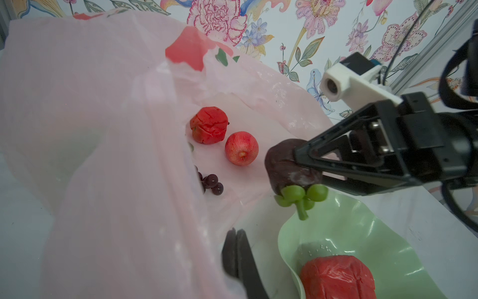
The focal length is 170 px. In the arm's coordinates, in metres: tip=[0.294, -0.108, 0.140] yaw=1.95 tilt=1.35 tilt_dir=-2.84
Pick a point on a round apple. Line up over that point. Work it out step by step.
Round apple: at (241, 151)
Going straight down, the gripper lands at: (193, 297)
Error right in the image ≈ 0.043 m
Error up in the image ≈ 0.182 m
Image right, in the arm's axes = (cos(yaw), sin(yaw)) = (cos(1.95), sin(1.95)) = (-0.370, 0.929)
Image up, in the arm's axes = (-sin(yaw), cos(yaw)) = (-0.929, -0.370)
Move = error right · image right + error up · image up = 0.043 · (-0.370, 0.929) + 0.182 · (-0.929, -0.370) = (-0.185, -0.027) m
Goal = tip + move = (0.294, -0.108) + (-0.185, -0.027) = (0.109, -0.135) m
Length of the move = √((-0.185)² + (-0.027)²) = 0.187 m
Lined up before moving (within 0.02 m)? 0.187 ≥ 0.02, so no
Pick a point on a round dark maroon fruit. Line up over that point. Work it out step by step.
Round dark maroon fruit: at (283, 163)
Going straight down, the gripper lands at: (193, 297)
Error right in the image ≈ 0.049 m
Error up in the image ≈ 0.073 m
Image right, in the arm's axes = (cos(yaw), sin(yaw)) = (cos(1.95), sin(1.95)) = (-0.370, 0.929)
Image up, in the arm's axes = (-sin(yaw), cos(yaw)) = (-0.929, -0.370)
Move = error right · image right + error up · image up = 0.049 · (-0.370, 0.929) + 0.073 · (-0.929, -0.370) = (-0.086, 0.019) m
Goal = tip + move = (0.294, -0.108) + (-0.086, 0.019) = (0.208, -0.089) m
Length of the move = √((-0.086)² + 0.019²) = 0.088 m
Lined up before moving (within 0.02 m)? 0.088 ≥ 0.02, so no
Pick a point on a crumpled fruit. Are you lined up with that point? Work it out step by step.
Crumpled fruit: at (209, 124)
Going straight down, the gripper lands at: (193, 297)
Error right in the image ≈ -0.020 m (measured parallel to the ground, though from here the point appears right of the landing spot)
Error up in the image ≈ 0.217 m
Image right, in the arm's axes = (cos(yaw), sin(yaw)) = (cos(1.95), sin(1.95)) = (-0.370, 0.929)
Image up, in the arm's axes = (-sin(yaw), cos(yaw)) = (-0.929, -0.370)
Move = error right · image right + error up · image up = -0.020 · (-0.370, 0.929) + 0.217 · (-0.929, -0.370) = (-0.194, -0.099) m
Goal = tip + move = (0.294, -0.108) + (-0.194, -0.099) = (0.100, -0.207) m
Length of the move = √((-0.194)² + (-0.099)²) = 0.218 m
Lined up (within 0.02 m)? 0.218 ≥ 0.02, so no
